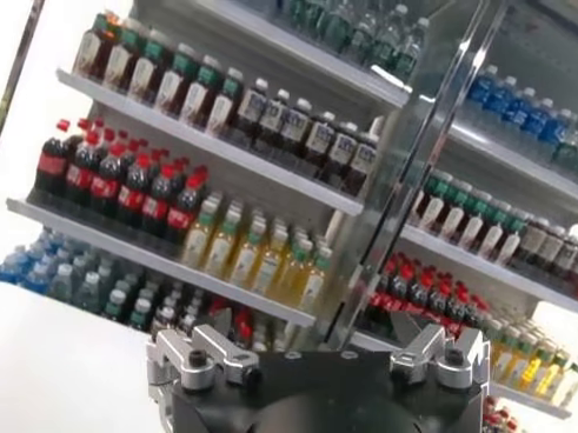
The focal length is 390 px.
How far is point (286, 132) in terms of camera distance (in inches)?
43.81

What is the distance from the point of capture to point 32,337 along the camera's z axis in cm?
45.3

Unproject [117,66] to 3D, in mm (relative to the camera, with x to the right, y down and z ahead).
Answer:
(-454, -396, 1027)

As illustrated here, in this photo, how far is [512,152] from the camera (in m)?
1.214

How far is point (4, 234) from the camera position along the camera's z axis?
1598mm

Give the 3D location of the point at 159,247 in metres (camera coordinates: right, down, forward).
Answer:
(-0.361, 0.087, 1.082)

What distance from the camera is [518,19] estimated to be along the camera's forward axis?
1.149 metres

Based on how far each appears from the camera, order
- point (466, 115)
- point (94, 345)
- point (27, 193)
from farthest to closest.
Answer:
point (466, 115) > point (27, 193) > point (94, 345)

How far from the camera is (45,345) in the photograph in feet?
1.473

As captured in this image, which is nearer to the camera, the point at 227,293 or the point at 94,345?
the point at 94,345

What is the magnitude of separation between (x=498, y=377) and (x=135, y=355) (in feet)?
4.036

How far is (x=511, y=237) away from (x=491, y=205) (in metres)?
0.122

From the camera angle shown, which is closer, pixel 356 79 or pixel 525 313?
pixel 356 79

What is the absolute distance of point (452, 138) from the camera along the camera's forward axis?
1235mm

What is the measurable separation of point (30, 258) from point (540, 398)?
168.9cm

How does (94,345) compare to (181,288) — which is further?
(181,288)

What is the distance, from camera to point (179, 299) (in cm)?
121.8

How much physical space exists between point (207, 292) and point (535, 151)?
3.818 ft

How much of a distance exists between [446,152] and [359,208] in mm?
538

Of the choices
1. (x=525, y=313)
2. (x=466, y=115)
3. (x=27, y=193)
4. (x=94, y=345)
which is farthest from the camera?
(x=525, y=313)

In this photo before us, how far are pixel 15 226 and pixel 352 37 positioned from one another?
1492 millimetres

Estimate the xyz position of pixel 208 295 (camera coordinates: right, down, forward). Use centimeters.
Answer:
(-26.3, 26.1, 127.4)

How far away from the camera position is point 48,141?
1.016 meters
